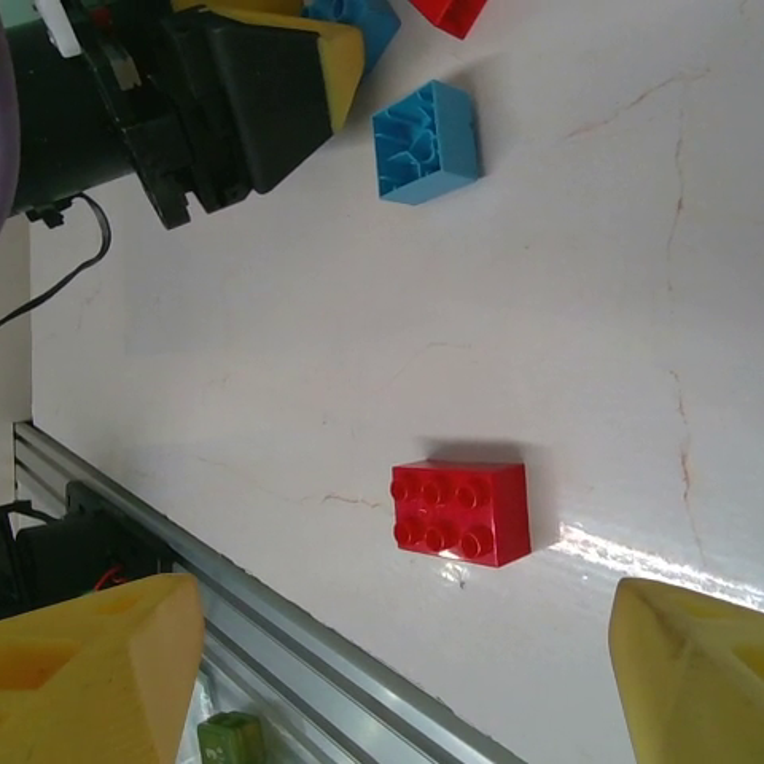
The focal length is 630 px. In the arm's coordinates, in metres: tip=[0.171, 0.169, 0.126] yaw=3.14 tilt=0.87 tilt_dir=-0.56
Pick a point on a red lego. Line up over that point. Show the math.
Red lego: pixel (456, 510)
Spot straight below the gripper: (698, 487)
Offset right in the picture ~ -0.074 m
Offset up in the picture ~ -0.017 m
Picture right, in the arm's axes = (cos(yaw), sin(yaw)) = (cos(3.14), sin(3.14)) = (-1.000, 0.002)
Picture up, in the arm's axes = (-sin(yaw), cos(yaw)) = (-0.002, -1.000)
Move = offset right * picture right + offset up * picture up = -0.074 * (-1.000, 0.002) + (-0.017) * (-0.002, -1.000) = (0.074, 0.017) m
Goal = tip + move = (0.171, 0.169) + (0.074, 0.017) = (0.245, 0.186) m
Length of the move = sqrt(0.074**2 + 0.017**2) = 0.076 m
Lined up before moving (within 0.02 m)? 0.076 >= 0.02, so no
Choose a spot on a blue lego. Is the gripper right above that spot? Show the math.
Blue lego: pixel (424, 136)
Spot straight below the gripper: (698, 487)
Offset right in the picture ~ -0.092 m
Offset up in the picture ~ 0.115 m
Picture right, in the arm's axes = (cos(yaw), sin(yaw)) = (cos(3.14), sin(3.14)) = (-1.000, 0.002)
Picture up, in the arm's axes = (-sin(yaw), cos(yaw)) = (-0.002, -1.000)
Move = offset right * picture right + offset up * picture up = -0.092 * (-1.000, 0.002) + 0.115 * (-0.002, -1.000) = (0.092, -0.115) m
Goal = tip + move = (0.171, 0.169) + (0.092, -0.115) = (0.263, 0.054) m
Length of the move = sqrt(0.092**2 + (-0.115)**2) = 0.147 m
Lined up (within 0.02 m)? 0.147 >= 0.02, so no
